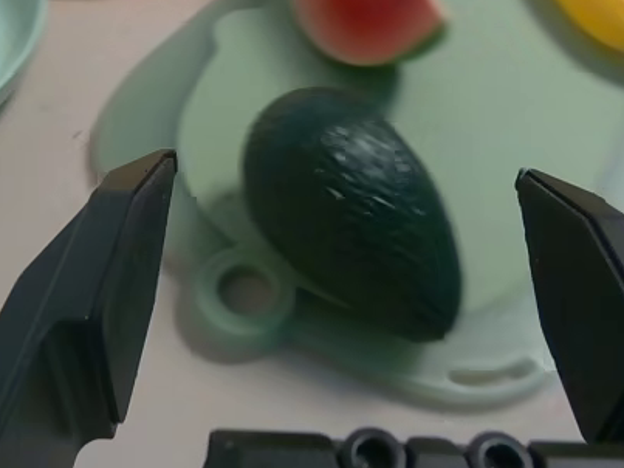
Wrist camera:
the fruit seen at x=342, y=197 size along longest axis (metres): 0.088
estimated depth of the fruit seen at x=342, y=197 (metres): 0.182
the fruit seen at x=342, y=197_width (metres): 0.051
the watermelon wedge depth from viewpoint (metres): 0.252
